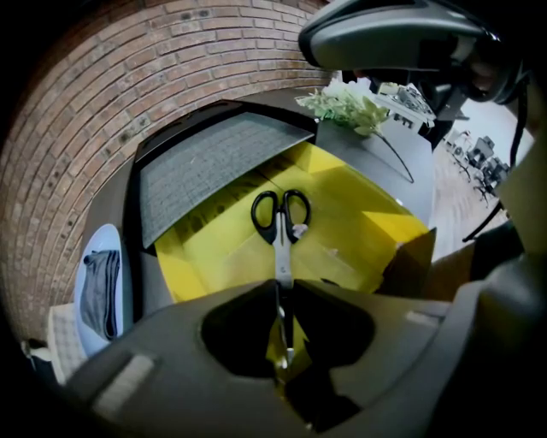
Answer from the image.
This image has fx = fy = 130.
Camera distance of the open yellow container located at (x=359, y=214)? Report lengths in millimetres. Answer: Roughly 142 mm from the viewpoint.
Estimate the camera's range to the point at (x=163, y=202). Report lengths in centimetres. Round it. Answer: Roughly 9 cm from the viewpoint.
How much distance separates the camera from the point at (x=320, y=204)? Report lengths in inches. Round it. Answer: About 6 in from the camera.
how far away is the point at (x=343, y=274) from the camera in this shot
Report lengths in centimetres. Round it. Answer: That's 11 cm.
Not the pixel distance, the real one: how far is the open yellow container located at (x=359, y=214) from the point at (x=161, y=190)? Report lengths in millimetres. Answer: I get 220 mm.
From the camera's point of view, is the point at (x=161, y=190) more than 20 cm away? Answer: No
